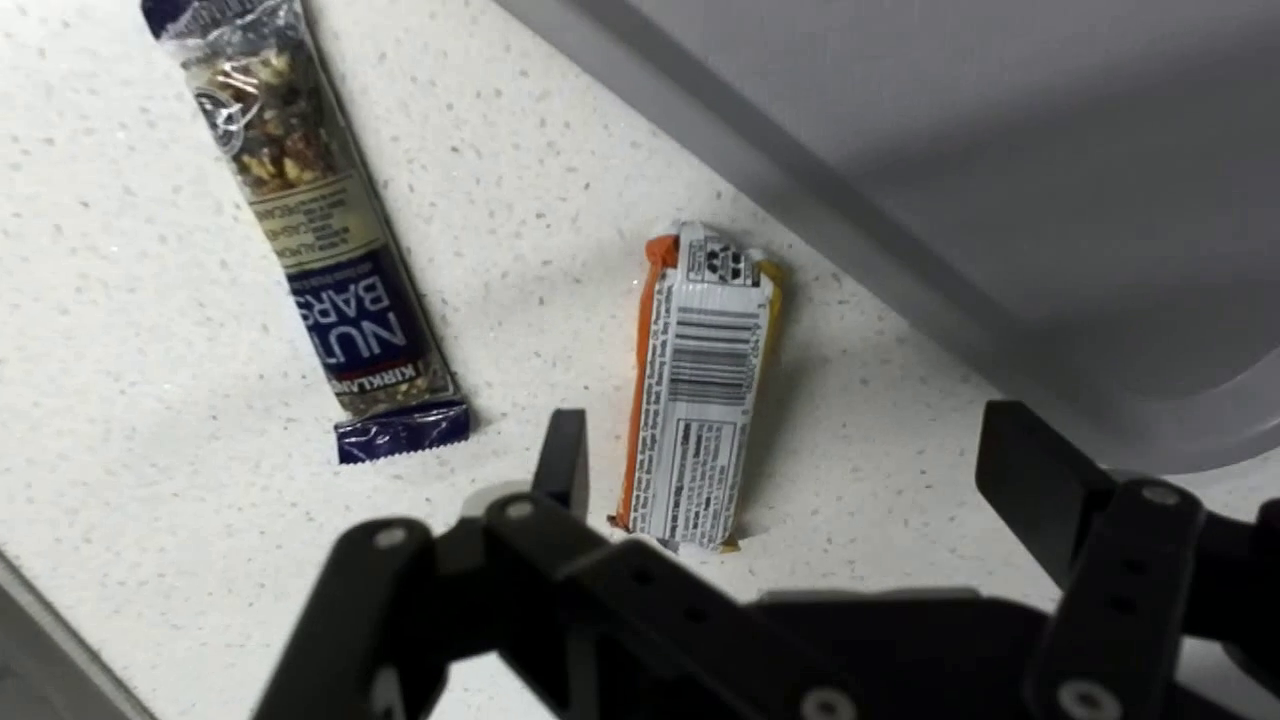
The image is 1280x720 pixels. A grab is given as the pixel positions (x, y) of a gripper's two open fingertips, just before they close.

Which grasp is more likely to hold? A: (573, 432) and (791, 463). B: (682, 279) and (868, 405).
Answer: A

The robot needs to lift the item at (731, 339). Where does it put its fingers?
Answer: [[601, 387], [774, 410]]

